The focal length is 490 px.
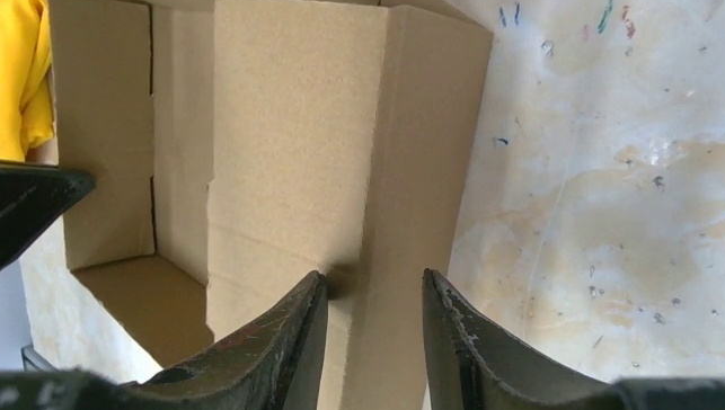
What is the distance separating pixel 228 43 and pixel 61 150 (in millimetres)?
204

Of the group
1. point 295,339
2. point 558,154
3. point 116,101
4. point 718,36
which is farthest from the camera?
point 116,101

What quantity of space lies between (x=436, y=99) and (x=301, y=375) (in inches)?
3.75

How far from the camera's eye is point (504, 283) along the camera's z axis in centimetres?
18.2

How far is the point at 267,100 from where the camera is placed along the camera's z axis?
0.158m

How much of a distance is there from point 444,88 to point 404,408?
133 millimetres

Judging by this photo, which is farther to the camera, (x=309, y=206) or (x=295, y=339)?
(x=309, y=206)

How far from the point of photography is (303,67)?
0.479ft

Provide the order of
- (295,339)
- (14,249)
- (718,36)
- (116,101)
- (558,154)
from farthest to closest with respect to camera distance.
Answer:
1. (116,101)
2. (14,249)
3. (558,154)
4. (718,36)
5. (295,339)

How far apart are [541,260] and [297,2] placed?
118 millimetres

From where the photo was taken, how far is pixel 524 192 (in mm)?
173

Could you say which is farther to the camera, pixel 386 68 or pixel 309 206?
pixel 309 206

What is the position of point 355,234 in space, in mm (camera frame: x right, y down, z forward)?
(-2, 9, 146)

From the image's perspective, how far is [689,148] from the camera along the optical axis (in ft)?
0.446

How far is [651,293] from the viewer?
147mm

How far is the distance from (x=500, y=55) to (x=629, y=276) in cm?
8.7

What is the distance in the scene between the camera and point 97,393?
0.035 meters

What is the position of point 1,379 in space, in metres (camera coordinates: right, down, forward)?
(-0.025, 0.012, 0.035)

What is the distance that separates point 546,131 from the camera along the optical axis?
0.164m

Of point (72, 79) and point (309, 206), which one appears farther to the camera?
point (72, 79)

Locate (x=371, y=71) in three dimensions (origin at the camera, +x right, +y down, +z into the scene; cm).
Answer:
(0.3, -3.6, 13.1)

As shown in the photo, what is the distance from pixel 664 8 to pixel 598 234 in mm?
71

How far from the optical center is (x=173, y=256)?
0.362m
